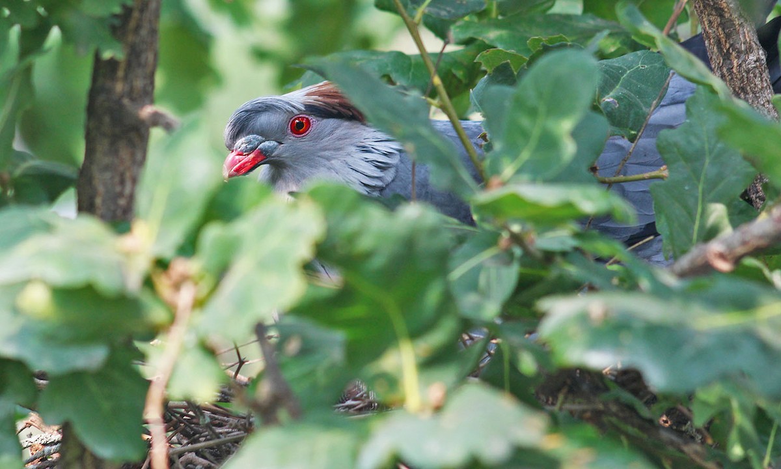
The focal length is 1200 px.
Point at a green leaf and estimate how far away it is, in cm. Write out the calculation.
Position in the image: (386, 292)
Opposite edges: (349, 188), (414, 398)
Apparent span = √((414 - 349)² + (398 - 188)²) = 220 px
Real span ≈ 9.0 cm
Depth = focal length × real span / apparent span = 1200 × 9.0 / 220 = 49.1 cm
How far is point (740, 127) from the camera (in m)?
0.498
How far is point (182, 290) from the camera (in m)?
0.491
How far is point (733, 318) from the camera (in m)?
0.475
